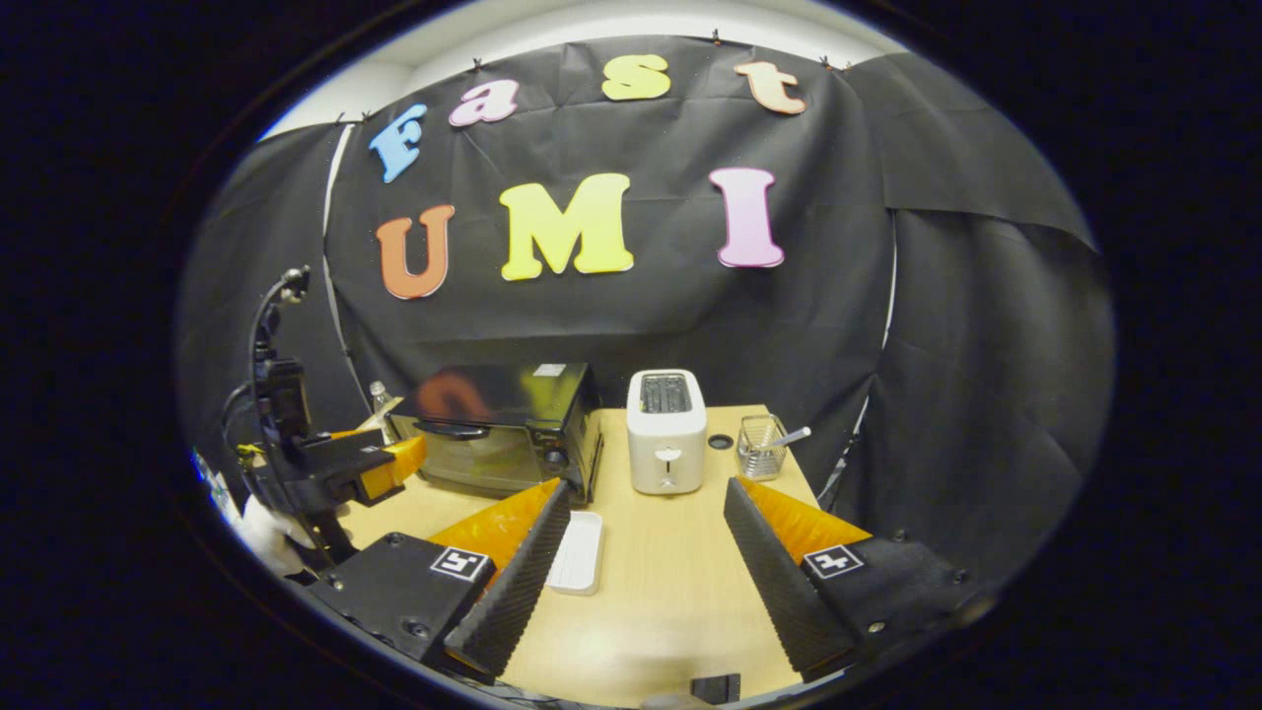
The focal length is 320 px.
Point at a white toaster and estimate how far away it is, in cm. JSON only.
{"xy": [664, 395], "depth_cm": 53.6}
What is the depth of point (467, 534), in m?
0.084
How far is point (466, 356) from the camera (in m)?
0.881
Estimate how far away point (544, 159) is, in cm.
66.6
